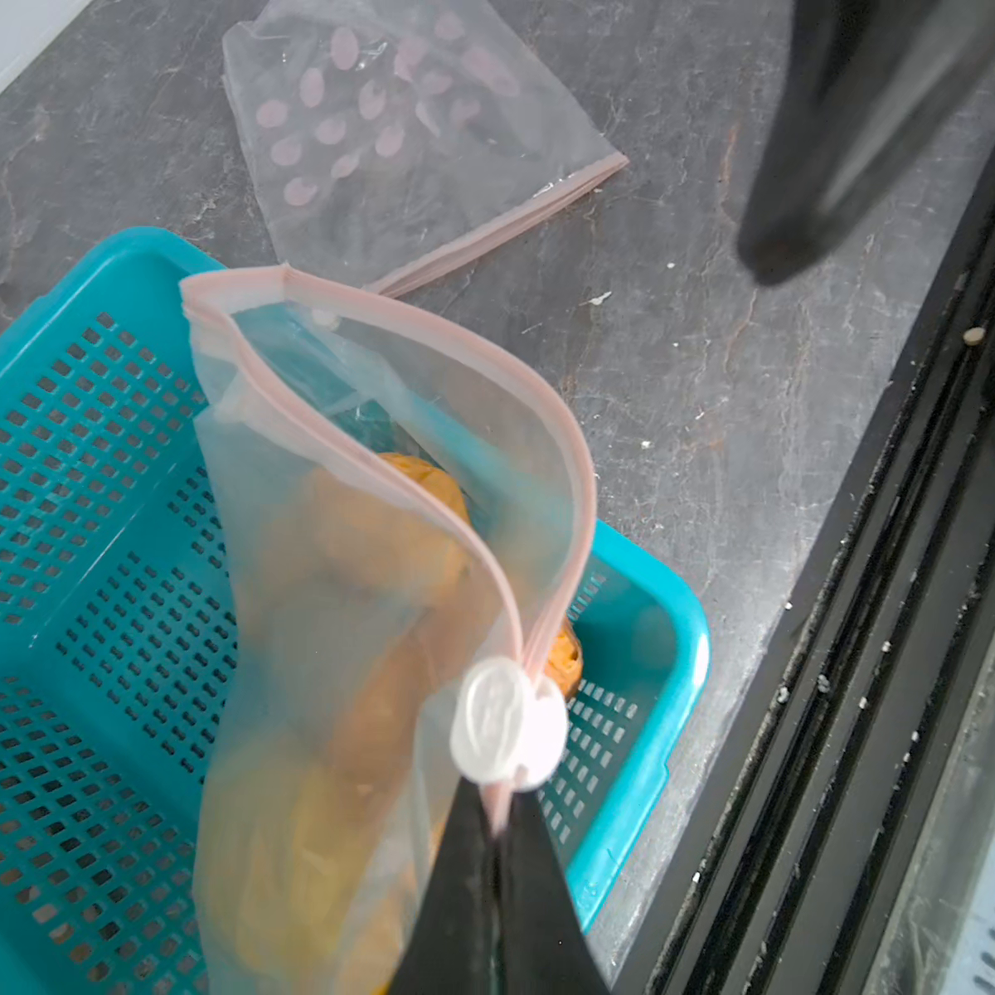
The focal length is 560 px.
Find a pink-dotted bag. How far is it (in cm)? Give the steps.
Pixel: (418, 139)
Edges: (256, 194), (524, 45)
Size in the image = sqrt((524 - 256)^2 + (194 - 45)^2) = 307 px
Real size: about 24.1 cm
Distance = focal length * real size / size in the image = 560 * 24.1 / 307 = 44.0 cm
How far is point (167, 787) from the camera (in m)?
0.308
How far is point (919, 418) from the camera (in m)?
0.355
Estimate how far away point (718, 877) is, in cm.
29.5
